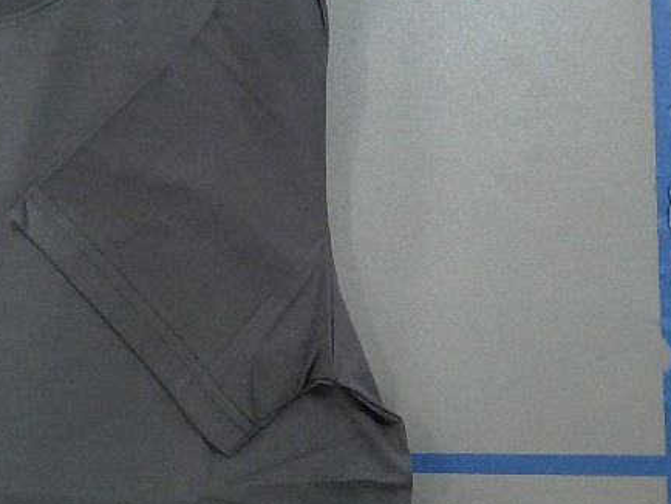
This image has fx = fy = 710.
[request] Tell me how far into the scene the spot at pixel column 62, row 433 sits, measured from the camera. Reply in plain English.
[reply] The estimated depth of the spot at pixel column 62, row 433 from the camera is 0.360 m.
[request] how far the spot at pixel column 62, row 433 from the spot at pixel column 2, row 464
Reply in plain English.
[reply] The spot at pixel column 62, row 433 and the spot at pixel column 2, row 464 sit about 0.036 m from each other.
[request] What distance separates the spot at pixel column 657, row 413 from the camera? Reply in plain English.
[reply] The spot at pixel column 657, row 413 lies at roughly 0.356 m from the camera.
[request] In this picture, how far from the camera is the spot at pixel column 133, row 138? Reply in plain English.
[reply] From where the picture was taken, the spot at pixel column 133, row 138 is about 0.375 m away.
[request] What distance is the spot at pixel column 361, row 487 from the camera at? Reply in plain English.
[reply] The spot at pixel column 361, row 487 lies at roughly 0.354 m from the camera.
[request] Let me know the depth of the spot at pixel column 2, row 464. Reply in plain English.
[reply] The distance from the camera to the spot at pixel column 2, row 464 is 0.359 m.
